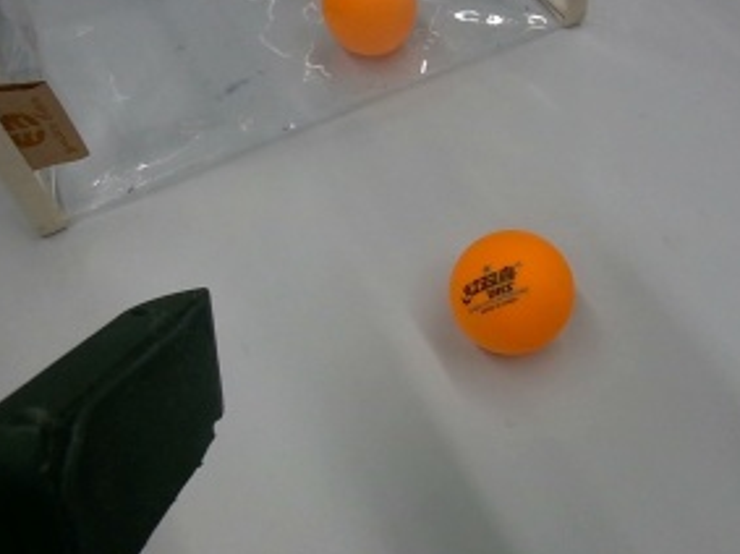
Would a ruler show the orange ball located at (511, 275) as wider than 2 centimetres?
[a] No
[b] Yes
b
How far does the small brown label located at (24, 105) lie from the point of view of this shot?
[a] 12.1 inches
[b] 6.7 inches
b
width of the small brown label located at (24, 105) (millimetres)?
18 millimetres
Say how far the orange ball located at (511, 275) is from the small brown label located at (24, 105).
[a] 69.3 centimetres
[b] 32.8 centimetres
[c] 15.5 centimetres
c
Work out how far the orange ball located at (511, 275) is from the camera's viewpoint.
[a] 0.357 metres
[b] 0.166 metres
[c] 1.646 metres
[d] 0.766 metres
b
